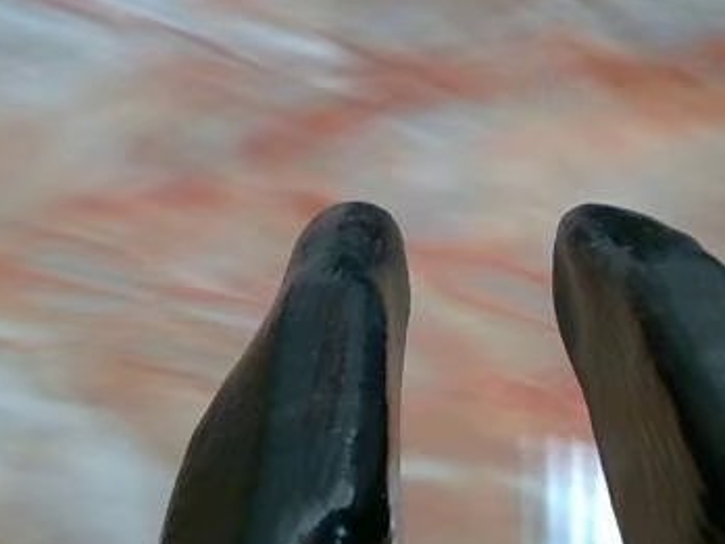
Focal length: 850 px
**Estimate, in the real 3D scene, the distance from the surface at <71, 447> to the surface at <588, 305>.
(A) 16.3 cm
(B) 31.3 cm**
(A)

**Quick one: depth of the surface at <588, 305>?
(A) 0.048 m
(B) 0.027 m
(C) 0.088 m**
(C)

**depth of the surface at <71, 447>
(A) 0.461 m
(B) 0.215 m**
(B)

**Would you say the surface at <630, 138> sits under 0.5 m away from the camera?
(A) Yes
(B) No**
(A)

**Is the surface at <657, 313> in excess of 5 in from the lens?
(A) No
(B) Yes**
(A)

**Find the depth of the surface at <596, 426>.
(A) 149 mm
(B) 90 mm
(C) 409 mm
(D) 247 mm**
(B)

